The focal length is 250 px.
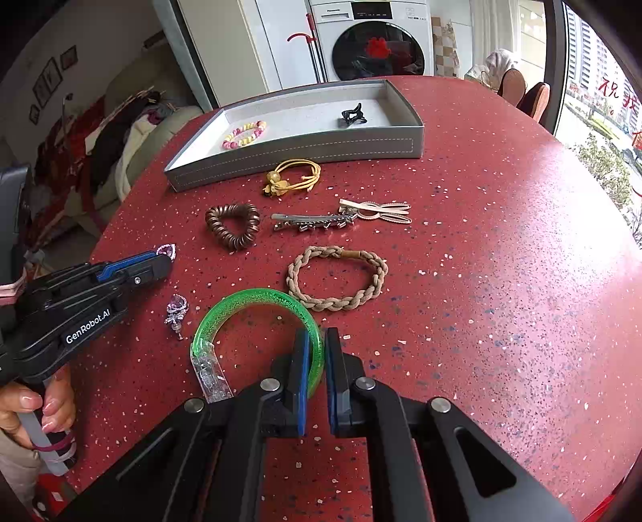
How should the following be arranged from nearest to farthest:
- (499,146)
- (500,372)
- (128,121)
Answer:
(500,372), (499,146), (128,121)

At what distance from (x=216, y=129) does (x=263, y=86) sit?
80.3 cm

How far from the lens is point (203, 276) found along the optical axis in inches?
7.07

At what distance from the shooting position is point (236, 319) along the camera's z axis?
5.99 inches

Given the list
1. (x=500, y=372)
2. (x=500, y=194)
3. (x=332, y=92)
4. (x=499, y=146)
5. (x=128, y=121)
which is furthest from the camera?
(x=128, y=121)

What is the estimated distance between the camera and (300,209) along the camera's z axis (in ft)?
0.648

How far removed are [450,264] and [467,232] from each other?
3.5 cm

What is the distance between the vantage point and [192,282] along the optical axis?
0.178 m

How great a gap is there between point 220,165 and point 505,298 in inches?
10.98

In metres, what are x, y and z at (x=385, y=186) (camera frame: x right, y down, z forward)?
(0.060, -0.074, 0.194)

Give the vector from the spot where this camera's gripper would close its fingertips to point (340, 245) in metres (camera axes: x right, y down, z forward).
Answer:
(0.017, -0.056, 0.040)

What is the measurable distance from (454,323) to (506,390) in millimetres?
53

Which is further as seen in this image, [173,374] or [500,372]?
[173,374]

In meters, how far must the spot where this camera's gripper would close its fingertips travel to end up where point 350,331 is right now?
0.020

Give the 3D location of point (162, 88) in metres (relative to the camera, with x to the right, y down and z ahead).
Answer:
(-0.862, -1.052, 0.900)

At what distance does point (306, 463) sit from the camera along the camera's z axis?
3.86 inches

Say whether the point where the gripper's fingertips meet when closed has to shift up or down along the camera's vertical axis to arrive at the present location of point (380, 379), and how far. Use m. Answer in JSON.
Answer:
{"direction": "down", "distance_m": 0.018}

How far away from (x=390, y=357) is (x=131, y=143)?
1265 millimetres

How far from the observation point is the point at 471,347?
11.3 cm

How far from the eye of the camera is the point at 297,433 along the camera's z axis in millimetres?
60

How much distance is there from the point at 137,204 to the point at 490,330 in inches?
17.08

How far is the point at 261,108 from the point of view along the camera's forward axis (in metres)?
0.348

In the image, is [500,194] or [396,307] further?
[500,194]

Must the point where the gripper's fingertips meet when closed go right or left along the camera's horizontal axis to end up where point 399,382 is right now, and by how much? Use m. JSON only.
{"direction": "right", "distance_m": 0.042}

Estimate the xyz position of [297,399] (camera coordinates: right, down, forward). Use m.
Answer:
(-0.005, 0.038, 0.068)

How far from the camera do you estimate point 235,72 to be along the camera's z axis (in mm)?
788
